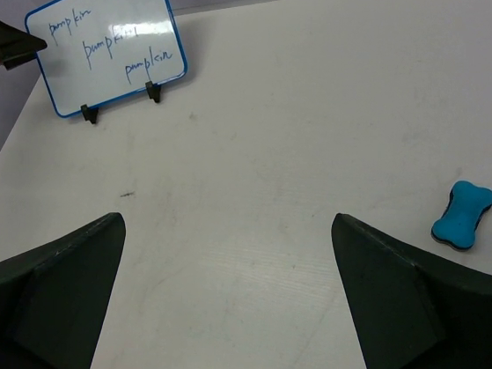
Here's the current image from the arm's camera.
The small blue eraser seen at (471, 200) lies ahead of the gripper tips, along the gripper axis, by 12.5 cm.
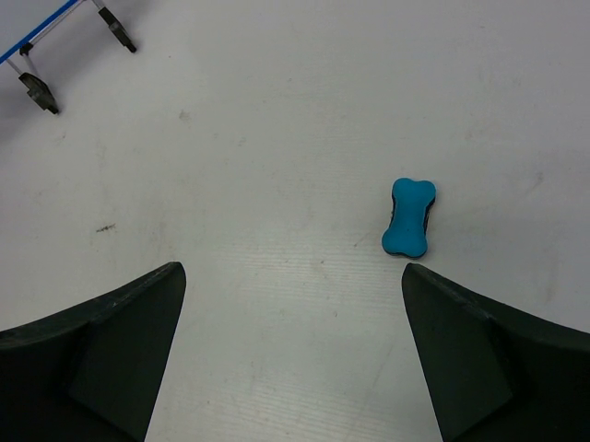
The blue eraser seen at (404, 237) lies ahead of the gripper tips, along the gripper axis, by 11.2 cm.
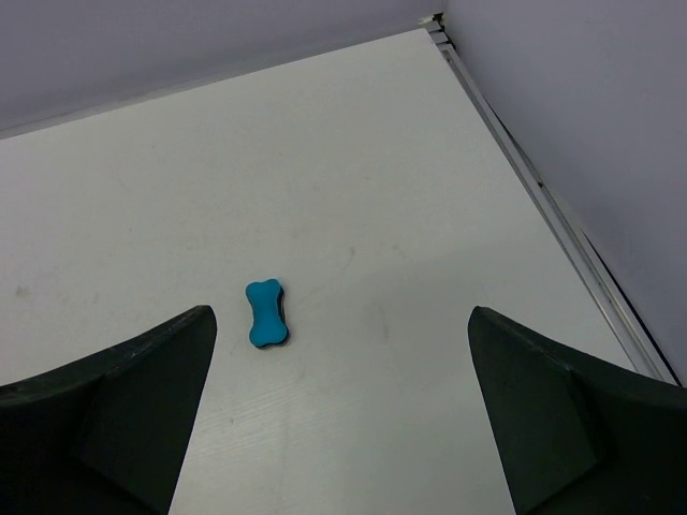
The white whiteboard seen at (345, 174) lies ahead of the gripper tips, along the gripper axis, by 34.4 cm.
